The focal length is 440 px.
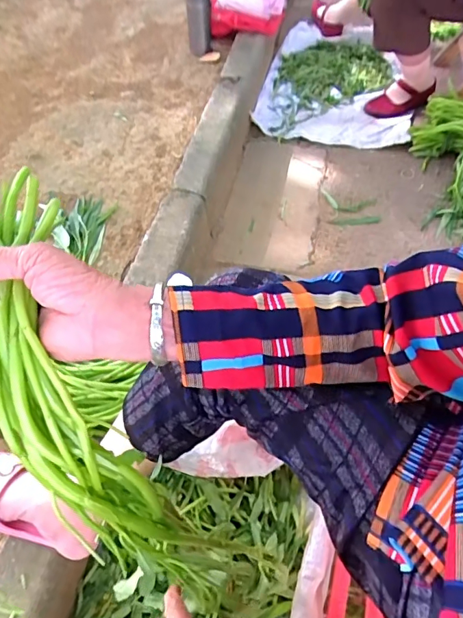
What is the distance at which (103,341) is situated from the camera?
0.919ft

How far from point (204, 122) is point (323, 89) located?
52.4cm

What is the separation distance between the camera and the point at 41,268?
27.1cm

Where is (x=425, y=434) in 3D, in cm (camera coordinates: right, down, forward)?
(14.7, 9.4, 33.2)

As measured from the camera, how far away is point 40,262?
0.891 ft

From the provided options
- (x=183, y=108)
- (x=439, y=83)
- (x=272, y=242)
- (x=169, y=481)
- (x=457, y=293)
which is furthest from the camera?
(x=439, y=83)

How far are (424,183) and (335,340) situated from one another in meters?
0.992

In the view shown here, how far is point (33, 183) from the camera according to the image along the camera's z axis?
0.992 ft

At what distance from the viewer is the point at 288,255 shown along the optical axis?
0.997 metres

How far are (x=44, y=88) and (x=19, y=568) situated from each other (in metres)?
1.222

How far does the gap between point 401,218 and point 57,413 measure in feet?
3.188

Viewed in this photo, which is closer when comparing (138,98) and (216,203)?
(216,203)

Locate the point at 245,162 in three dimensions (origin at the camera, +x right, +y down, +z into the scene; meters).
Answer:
(0.038, -0.391, 1.167)

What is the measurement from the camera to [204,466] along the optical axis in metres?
0.620

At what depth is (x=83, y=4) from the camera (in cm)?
159.1

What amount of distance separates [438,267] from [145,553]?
0.306 metres

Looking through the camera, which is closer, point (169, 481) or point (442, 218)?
point (169, 481)

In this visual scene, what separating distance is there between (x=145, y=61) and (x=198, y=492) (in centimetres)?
125.1

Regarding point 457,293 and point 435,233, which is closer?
point 457,293

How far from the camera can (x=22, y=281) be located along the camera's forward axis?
28.0cm

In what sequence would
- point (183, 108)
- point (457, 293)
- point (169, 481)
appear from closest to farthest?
point (457, 293) → point (169, 481) → point (183, 108)

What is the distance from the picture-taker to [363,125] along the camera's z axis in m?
1.271

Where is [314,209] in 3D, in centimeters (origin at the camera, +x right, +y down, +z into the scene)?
(20.6, -24.9, 108.8)
